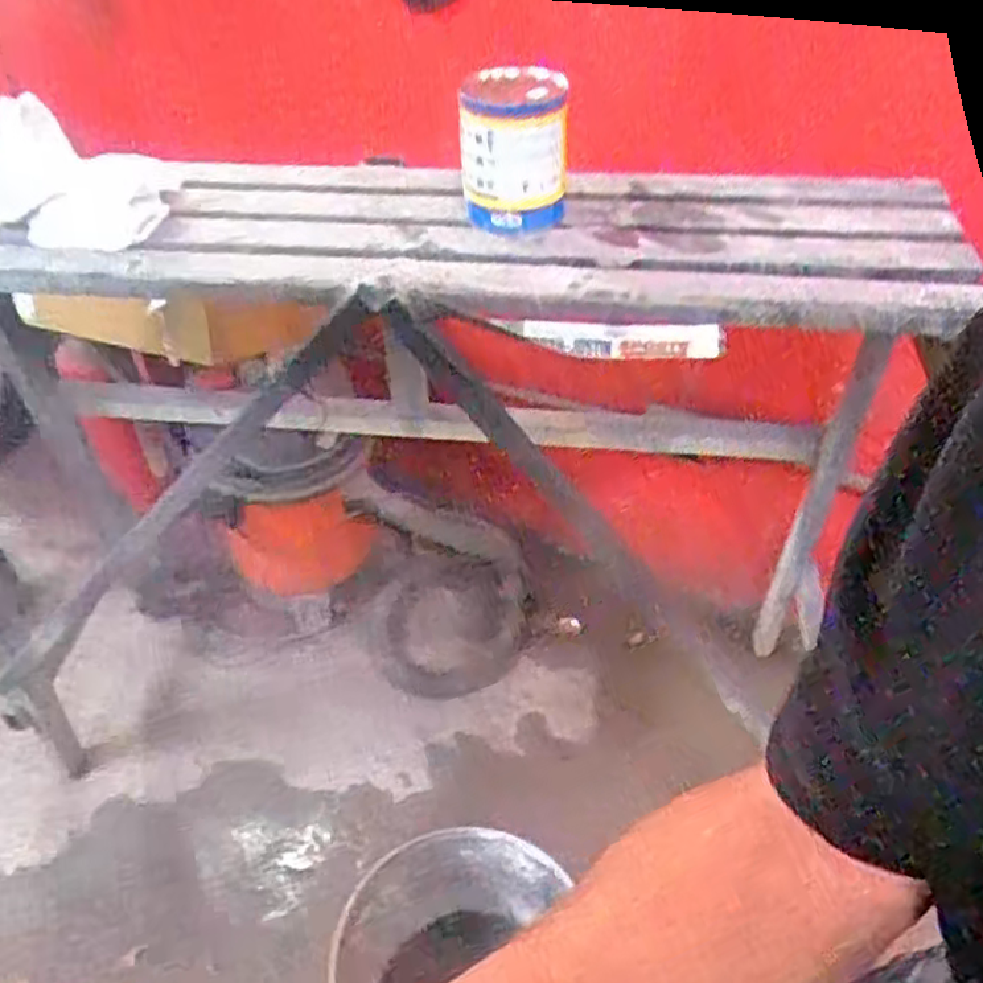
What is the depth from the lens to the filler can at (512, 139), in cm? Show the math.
Edge pixels: (512, 65), (512, 232)
Actual size across the line of sight ≈ 17.1 cm
Size in pixels = 232 - 65 = 167 px
Focal length ≈ 890 px
Depth = focal length × actual size / size in pixels = 890 × 17.1 / 167 = 91.1 cm
